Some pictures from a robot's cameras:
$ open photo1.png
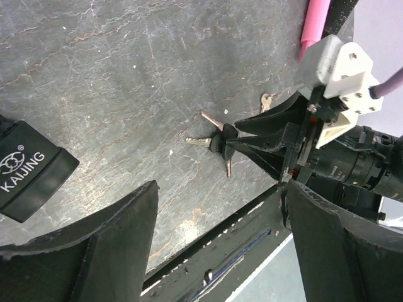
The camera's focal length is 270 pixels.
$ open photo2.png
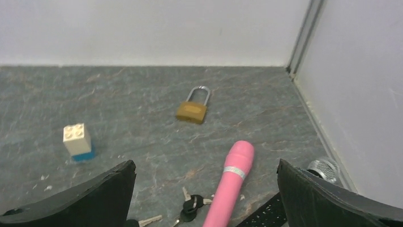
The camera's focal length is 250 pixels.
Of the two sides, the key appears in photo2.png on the left.
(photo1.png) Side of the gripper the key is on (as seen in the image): right
